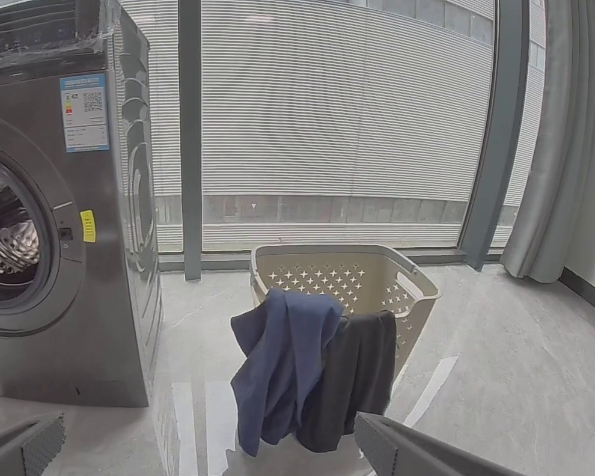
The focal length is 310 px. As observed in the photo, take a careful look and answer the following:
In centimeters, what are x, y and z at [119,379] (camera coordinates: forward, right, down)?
(54.9, -36.5, 30.7)

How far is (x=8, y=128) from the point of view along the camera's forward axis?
1.045 ft

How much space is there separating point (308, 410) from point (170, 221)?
0.933m

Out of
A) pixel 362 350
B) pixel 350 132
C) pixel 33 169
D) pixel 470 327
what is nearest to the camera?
pixel 33 169

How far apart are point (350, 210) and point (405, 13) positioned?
90.7 cm

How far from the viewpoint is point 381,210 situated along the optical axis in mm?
1549

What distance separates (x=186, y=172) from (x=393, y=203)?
3.269 ft

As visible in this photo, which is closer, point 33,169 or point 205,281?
point 33,169

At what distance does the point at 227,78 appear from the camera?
1.095m

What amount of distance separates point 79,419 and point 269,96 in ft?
4.062

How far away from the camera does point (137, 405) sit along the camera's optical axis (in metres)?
0.596

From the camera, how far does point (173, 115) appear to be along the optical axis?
1037 mm

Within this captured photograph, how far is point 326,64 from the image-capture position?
119.5cm

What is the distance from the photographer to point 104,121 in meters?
0.367

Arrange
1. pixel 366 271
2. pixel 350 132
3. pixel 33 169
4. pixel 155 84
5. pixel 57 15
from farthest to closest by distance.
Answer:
pixel 350 132
pixel 155 84
pixel 366 271
pixel 33 169
pixel 57 15

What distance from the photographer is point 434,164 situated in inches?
60.72

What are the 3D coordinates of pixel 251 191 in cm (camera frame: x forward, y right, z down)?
(130.0, -18.6, -19.7)

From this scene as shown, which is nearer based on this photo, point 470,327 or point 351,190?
point 470,327

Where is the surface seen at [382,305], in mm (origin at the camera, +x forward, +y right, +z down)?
(833, 228, 172)

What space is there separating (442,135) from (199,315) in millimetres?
1374

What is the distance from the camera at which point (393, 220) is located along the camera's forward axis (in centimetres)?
159.6

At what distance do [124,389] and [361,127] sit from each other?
51.16 inches

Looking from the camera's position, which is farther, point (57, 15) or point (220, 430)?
point (220, 430)
